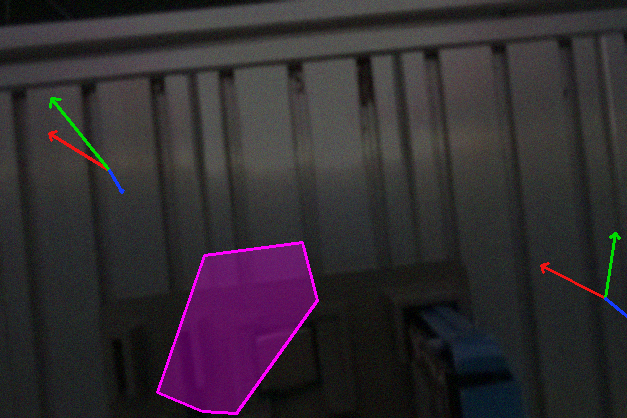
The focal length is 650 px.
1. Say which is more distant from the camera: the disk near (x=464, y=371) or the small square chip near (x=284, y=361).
the small square chip
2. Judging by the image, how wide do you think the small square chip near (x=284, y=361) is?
1.2 inches
